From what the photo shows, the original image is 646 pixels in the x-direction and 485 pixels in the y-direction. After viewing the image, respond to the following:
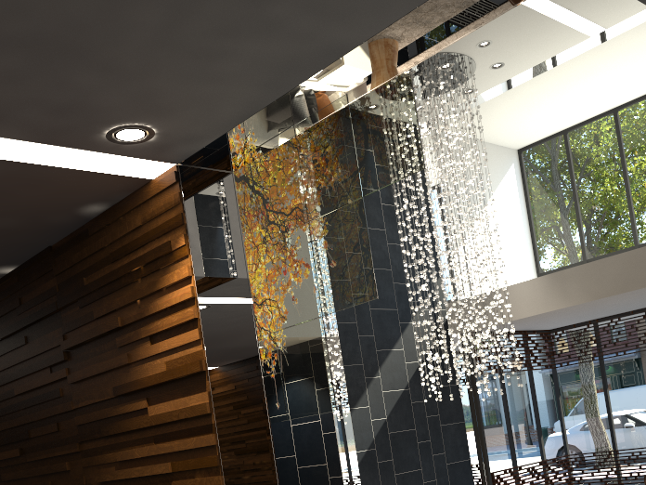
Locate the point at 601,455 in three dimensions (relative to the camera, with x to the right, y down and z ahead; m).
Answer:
(4.53, 3.40, 12.57)

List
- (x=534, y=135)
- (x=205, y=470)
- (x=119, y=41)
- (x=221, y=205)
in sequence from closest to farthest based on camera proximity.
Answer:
(x=119, y=41) < (x=205, y=470) < (x=221, y=205) < (x=534, y=135)

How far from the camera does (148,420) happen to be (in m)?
3.76

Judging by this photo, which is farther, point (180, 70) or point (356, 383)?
point (356, 383)

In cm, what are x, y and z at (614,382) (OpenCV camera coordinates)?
(467, 220, 1264)

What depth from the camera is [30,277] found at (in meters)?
4.77

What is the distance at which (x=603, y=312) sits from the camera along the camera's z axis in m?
12.2

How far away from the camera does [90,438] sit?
13.8 feet

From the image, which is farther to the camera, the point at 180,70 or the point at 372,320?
the point at 372,320

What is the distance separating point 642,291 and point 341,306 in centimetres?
701

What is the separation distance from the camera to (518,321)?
1156 cm

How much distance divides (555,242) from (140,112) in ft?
37.6

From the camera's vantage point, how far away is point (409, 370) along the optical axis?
36.1 feet

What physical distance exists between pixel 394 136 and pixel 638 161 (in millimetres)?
9494

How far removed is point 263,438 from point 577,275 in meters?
8.09

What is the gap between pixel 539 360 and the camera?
13261mm

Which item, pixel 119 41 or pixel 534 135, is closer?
pixel 119 41

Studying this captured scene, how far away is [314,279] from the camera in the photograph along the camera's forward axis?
482cm

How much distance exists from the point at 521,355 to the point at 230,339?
10.1m

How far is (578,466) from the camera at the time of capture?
12.9 m

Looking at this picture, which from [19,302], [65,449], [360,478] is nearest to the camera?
[65,449]

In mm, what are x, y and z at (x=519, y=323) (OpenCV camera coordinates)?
(2920, 1197, 11934)

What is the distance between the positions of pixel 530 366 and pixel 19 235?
10050 millimetres
